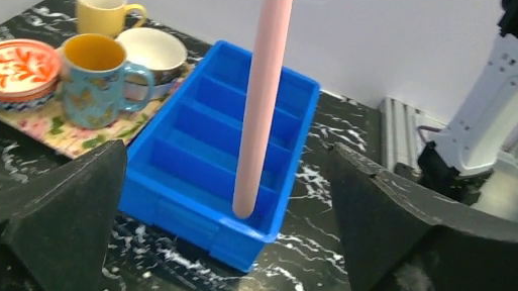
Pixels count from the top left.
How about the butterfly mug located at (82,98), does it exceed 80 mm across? yes
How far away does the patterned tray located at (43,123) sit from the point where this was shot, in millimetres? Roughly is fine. 566
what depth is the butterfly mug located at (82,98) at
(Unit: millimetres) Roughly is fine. 534
